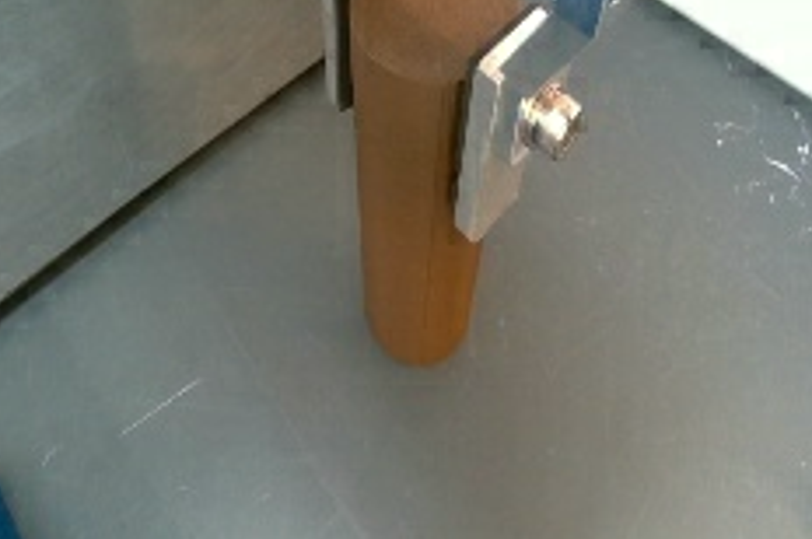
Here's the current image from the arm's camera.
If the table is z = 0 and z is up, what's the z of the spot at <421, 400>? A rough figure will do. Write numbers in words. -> Zero millimetres
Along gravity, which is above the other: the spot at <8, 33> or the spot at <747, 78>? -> The spot at <8, 33>
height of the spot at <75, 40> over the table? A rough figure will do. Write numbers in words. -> Forty-eight millimetres
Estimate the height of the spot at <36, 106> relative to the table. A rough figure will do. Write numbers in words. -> Forty millimetres
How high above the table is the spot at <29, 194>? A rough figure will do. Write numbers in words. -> Twenty-four millimetres
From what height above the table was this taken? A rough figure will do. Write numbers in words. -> One hundred seventy-seven millimetres
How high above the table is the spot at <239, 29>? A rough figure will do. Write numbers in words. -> Twenty-eight millimetres
